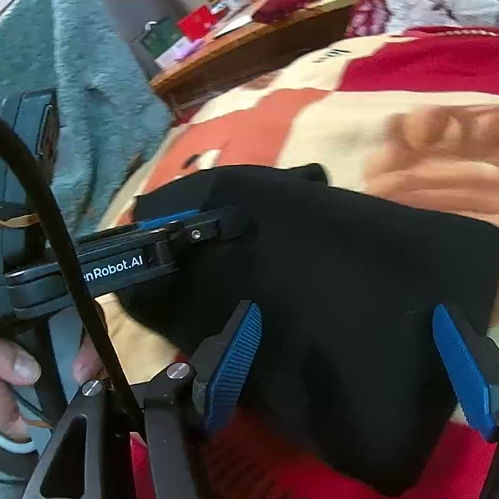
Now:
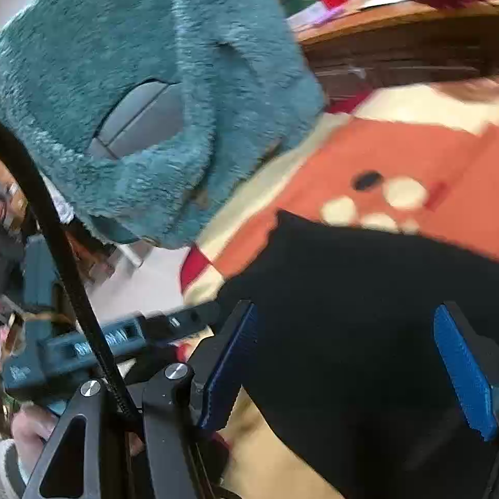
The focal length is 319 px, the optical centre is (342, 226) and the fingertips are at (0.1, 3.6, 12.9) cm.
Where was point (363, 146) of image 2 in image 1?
[191, 141]
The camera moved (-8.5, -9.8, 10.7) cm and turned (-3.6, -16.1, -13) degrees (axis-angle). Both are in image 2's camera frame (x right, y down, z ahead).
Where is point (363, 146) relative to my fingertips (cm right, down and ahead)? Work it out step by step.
In image 1: (191, 141)
Lens distortion: too large to triangulate
Estimated depth ≈ 34.6 cm
Right of the camera ≈ 2.3 cm
Down from the camera ≈ -8.9 cm
Offset = (right, down, depth) - fingertips = (2.3, -8.9, 34.6) - (0.1, 3.6, 12.9) = (2.2, -12.5, 21.7) cm
Between the fingers? no
